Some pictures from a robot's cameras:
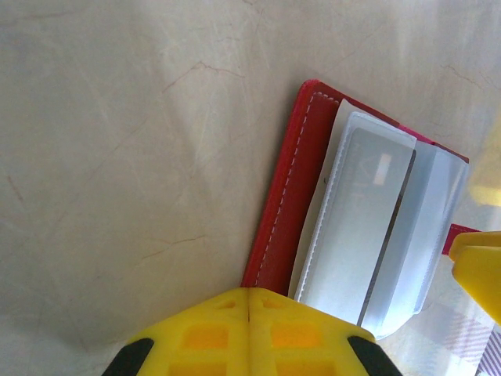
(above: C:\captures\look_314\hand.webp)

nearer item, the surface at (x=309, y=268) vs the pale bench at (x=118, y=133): the pale bench at (x=118, y=133)
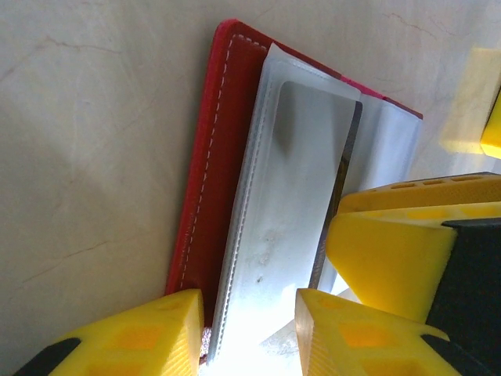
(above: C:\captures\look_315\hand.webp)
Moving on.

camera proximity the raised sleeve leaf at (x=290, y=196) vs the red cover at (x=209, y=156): the red cover
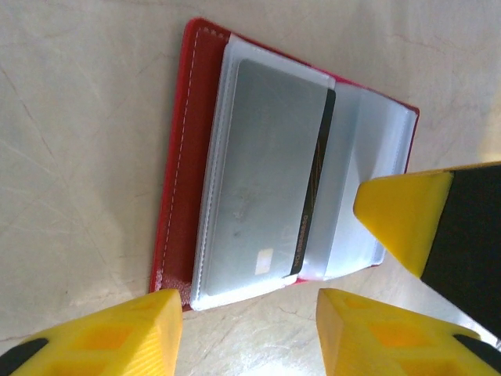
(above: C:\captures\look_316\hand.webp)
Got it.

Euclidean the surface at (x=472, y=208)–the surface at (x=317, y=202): 0.064 m
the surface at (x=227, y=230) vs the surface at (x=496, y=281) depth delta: 0.028 m
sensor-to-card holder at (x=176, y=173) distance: 0.102 m
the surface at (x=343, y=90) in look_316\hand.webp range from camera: 0.136 m
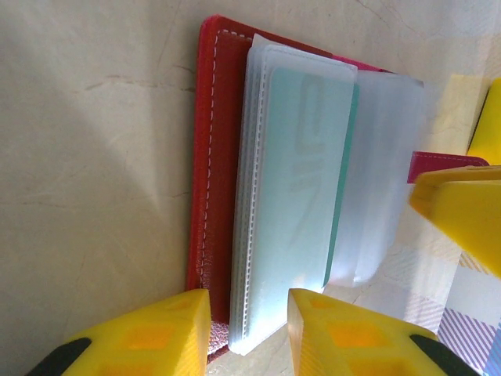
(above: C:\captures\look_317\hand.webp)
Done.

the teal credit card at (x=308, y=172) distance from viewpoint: 0.101 m
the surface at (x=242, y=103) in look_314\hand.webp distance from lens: 0.076 m
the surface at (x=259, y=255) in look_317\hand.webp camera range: 0.093 m
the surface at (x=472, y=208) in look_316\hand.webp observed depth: 0.087 m
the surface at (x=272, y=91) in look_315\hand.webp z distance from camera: 0.077 m
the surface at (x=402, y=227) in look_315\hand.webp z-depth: 0.079 m
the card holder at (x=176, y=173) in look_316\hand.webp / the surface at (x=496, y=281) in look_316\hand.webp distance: 0.099 m
